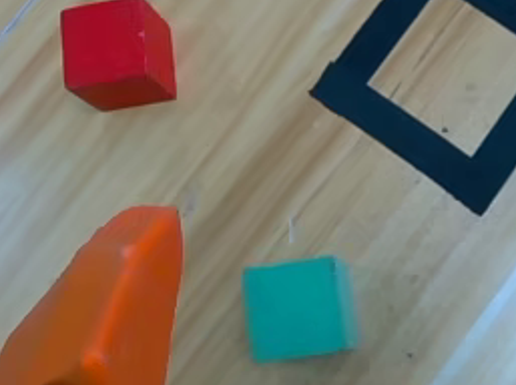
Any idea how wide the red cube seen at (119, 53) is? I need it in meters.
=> about 0.052 metres
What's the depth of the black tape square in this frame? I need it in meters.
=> about 0.387 metres
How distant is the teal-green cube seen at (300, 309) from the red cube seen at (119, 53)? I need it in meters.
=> about 0.145 metres
